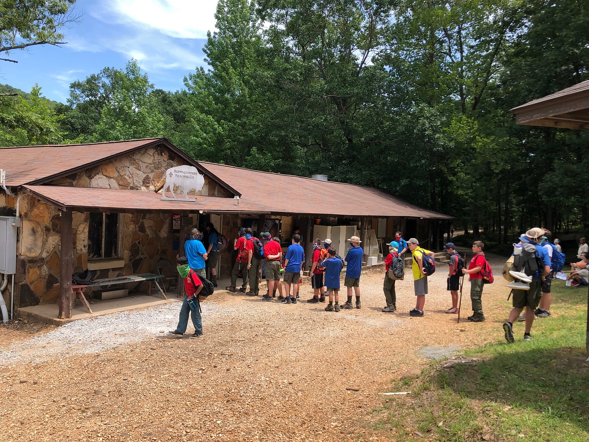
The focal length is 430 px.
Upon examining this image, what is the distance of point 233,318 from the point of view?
8742mm

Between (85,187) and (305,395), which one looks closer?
(305,395)

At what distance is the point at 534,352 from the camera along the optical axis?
17.7ft

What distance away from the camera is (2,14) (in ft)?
45.2

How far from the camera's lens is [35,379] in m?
5.47

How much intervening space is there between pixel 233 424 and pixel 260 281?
8.79 meters

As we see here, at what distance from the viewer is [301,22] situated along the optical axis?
32438 millimetres

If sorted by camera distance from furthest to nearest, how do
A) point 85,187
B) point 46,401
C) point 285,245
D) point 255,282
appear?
point 285,245
point 255,282
point 85,187
point 46,401

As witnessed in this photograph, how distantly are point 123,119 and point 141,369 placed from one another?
3645 cm

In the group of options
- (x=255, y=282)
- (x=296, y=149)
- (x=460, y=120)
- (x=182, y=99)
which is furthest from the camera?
(x=182, y=99)

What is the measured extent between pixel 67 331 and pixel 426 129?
2356cm

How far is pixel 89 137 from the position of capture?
38.1 m

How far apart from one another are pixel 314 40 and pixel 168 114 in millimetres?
24857

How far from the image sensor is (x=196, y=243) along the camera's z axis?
371 inches

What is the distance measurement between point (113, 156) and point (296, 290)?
525cm

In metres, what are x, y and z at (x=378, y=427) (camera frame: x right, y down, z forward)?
(0.82, 2.02, 4.17)

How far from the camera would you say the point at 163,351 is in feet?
21.6

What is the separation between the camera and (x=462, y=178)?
83.9 feet

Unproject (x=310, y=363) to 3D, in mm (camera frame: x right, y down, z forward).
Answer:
(235, 2044, 6145)

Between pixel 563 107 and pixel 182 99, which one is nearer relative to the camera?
pixel 563 107

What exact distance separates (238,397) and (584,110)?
5.09 metres

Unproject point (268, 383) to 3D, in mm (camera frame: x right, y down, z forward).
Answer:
(-326, 2031, 5344)

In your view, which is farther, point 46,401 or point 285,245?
point 285,245
